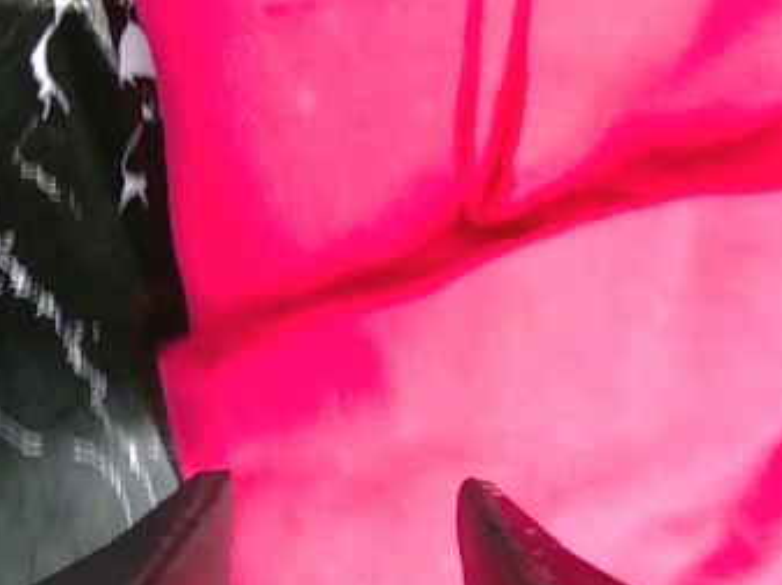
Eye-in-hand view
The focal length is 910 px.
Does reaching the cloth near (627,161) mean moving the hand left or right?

right

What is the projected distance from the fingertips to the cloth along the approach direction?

0.07 m

